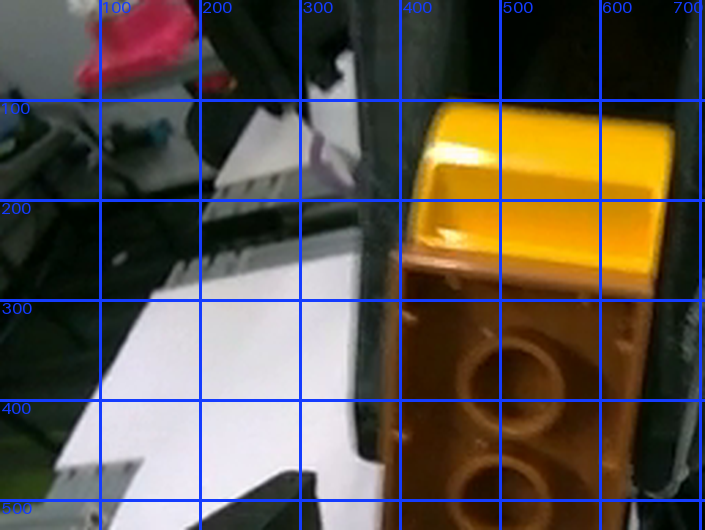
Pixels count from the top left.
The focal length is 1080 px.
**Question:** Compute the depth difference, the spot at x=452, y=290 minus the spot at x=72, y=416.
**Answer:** approx. -7.9 feet

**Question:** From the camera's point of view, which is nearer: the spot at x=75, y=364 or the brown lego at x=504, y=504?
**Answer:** the brown lego at x=504, y=504

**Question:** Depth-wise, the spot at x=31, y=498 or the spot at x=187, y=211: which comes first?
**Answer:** the spot at x=31, y=498

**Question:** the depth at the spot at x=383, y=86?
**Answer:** approx. 0.5 feet

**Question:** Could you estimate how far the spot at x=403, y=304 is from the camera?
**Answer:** approx. 0.4 feet

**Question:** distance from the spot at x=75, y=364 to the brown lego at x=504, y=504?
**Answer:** approx. 8.7 feet

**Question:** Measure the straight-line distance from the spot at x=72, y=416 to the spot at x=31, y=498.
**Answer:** approx. 0.7 feet

